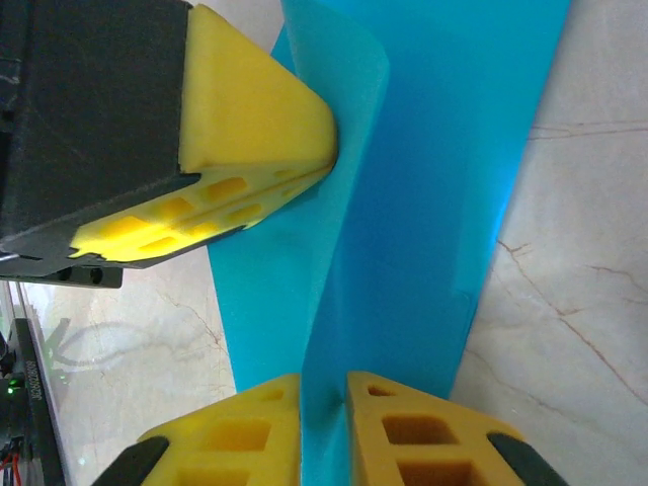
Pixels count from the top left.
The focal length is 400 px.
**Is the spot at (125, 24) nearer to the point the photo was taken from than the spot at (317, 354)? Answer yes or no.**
yes

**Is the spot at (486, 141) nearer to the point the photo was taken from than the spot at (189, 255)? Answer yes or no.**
yes

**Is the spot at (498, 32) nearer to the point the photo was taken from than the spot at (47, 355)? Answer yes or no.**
yes

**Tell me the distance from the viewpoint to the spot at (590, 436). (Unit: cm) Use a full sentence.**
The spot at (590, 436) has a depth from the camera of 6.7 centimetres.

